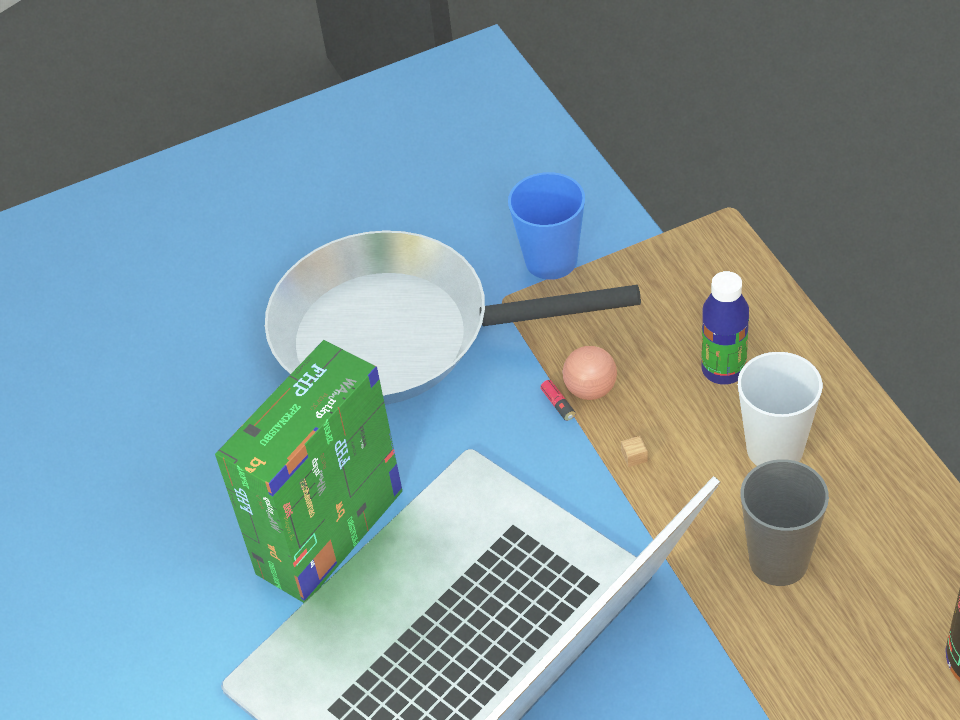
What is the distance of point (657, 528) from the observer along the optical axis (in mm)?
1703

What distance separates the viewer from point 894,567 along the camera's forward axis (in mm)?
1651

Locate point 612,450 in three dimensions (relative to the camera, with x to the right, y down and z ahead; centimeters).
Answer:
(13.6, 9.3, 176.9)

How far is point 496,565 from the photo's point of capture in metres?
1.678

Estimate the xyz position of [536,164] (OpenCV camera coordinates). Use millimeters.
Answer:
(67, -233, 2052)

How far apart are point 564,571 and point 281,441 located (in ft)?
1.024

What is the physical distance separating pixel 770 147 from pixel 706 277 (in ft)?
4.769

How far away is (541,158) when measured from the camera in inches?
81.02

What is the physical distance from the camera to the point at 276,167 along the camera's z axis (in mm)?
2087

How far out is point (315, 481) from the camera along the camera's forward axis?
1598 millimetres

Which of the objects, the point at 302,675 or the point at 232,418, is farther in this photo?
the point at 232,418

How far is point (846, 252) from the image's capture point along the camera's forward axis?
310.7 cm

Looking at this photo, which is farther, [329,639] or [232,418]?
[232,418]

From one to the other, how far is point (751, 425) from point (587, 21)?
2.048 meters

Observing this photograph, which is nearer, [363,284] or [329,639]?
[329,639]

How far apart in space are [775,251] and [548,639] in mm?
1640

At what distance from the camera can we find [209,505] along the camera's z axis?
1.770 m
